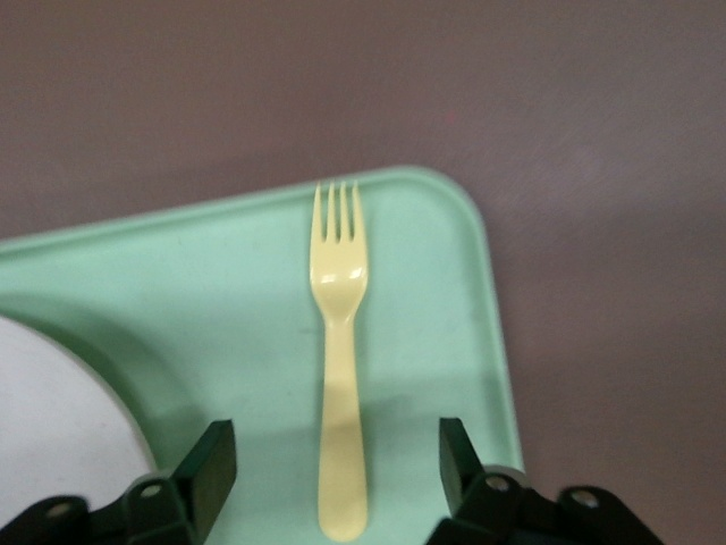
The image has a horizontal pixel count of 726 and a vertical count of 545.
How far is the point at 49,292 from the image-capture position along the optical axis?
198 millimetres

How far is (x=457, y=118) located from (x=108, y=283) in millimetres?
174

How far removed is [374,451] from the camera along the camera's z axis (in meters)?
0.201

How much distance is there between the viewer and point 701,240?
0.645 feet

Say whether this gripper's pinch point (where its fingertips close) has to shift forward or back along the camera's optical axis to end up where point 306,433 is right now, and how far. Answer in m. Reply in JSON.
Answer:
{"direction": "forward", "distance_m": 0.037}

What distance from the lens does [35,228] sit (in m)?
0.201

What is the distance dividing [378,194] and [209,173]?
0.077m

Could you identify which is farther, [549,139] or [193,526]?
[549,139]

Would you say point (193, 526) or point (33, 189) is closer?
point (193, 526)

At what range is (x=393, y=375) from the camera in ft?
0.651

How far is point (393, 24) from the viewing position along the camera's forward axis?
0.193 meters

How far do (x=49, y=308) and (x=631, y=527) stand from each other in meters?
0.230

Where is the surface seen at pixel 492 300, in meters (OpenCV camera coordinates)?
(0.055, 0.011, 0.191)

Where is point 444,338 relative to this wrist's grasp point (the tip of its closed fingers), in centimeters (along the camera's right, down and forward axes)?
(4.6, -3.1, 3.3)

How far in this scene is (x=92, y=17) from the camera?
195 millimetres

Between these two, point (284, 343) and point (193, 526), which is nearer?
point (193, 526)

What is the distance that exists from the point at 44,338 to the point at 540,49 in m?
0.249

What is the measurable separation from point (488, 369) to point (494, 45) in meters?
0.144

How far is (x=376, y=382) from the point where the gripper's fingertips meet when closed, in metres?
0.040

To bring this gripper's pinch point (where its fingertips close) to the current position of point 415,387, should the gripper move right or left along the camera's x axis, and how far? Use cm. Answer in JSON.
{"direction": "right", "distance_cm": 3.3}

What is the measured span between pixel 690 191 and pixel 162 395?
256 mm

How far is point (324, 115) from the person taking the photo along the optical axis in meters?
0.196

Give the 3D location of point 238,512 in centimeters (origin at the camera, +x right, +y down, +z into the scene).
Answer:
(-5.9, 11.1, 20.3)

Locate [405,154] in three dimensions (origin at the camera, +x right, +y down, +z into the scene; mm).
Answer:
(18, -53, 197)

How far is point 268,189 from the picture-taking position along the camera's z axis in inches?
7.80
